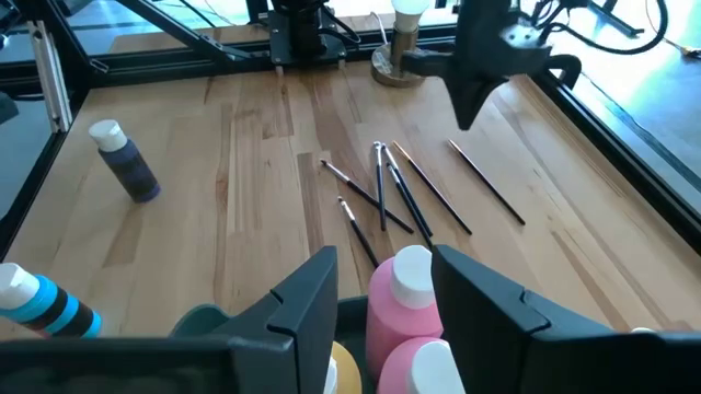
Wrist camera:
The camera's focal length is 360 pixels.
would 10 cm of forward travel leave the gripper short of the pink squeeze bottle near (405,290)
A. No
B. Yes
A

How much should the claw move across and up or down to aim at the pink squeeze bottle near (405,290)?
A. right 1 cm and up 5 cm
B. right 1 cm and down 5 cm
B

